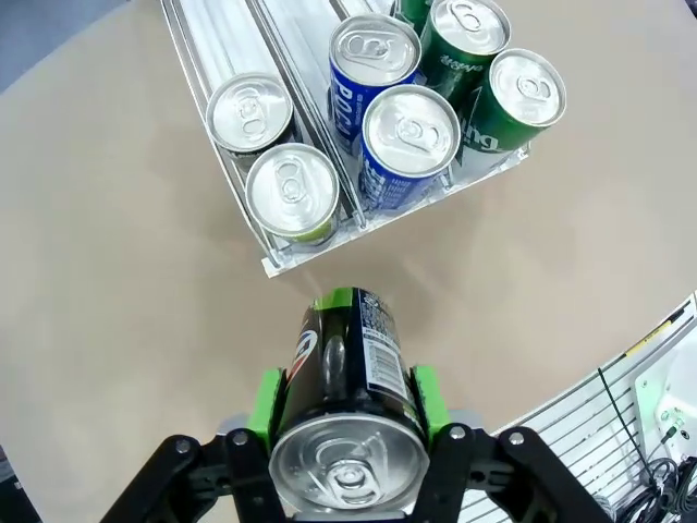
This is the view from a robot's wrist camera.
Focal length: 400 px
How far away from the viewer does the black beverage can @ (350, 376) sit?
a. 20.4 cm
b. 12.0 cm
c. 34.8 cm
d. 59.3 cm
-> b.
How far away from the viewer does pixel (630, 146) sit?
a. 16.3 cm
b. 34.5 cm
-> b.
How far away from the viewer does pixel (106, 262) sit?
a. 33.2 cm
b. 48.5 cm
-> a.
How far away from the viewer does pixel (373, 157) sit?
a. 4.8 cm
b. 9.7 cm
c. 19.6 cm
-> c.
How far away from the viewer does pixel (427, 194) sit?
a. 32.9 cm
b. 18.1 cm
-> a.
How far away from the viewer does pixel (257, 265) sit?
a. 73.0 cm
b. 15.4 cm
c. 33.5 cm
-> c.
